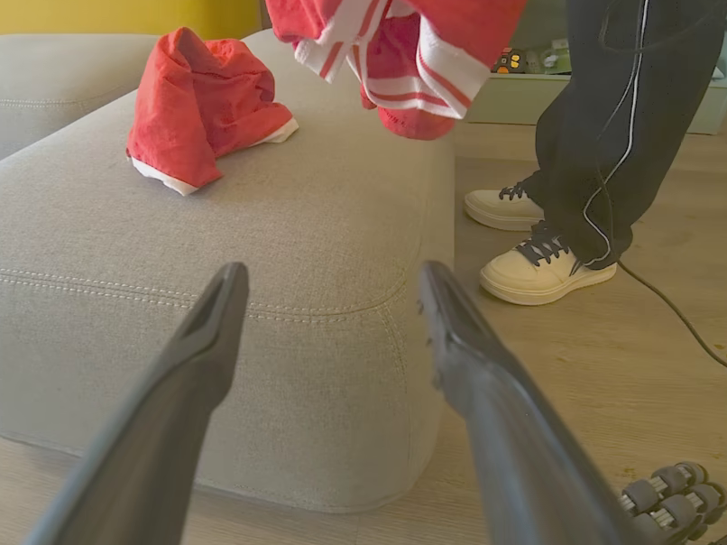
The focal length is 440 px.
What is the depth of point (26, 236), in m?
0.39
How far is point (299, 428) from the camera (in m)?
0.35
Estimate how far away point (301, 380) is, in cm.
32.8
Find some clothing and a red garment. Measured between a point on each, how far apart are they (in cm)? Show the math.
Clothing: at (620, 115), depth ≈ 61.4 cm
Red garment: at (210, 115), depth ≈ 43.8 cm
Gap across the image ≈ 52.3 cm
Depth gap = 61.4 - 43.8 = 17.6 cm
Total distance = √(gap across the image² + depth gap²) = √(52.3² + 17.6²) = 55.2 cm
